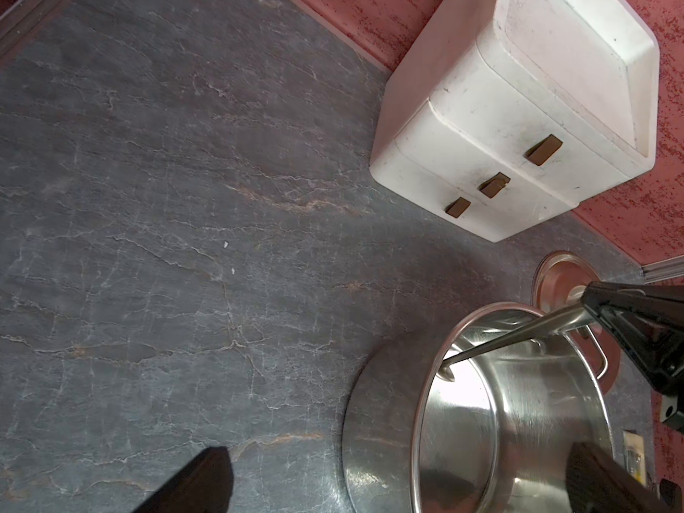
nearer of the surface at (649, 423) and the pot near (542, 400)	The pot near (542, 400)
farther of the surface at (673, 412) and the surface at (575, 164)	The surface at (575, 164)
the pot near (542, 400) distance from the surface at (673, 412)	244 millimetres
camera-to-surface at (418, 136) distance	417 millimetres
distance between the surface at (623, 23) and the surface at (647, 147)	158 millimetres
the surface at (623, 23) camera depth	400 millimetres
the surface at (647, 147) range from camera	373 millimetres
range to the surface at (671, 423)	195 millimetres
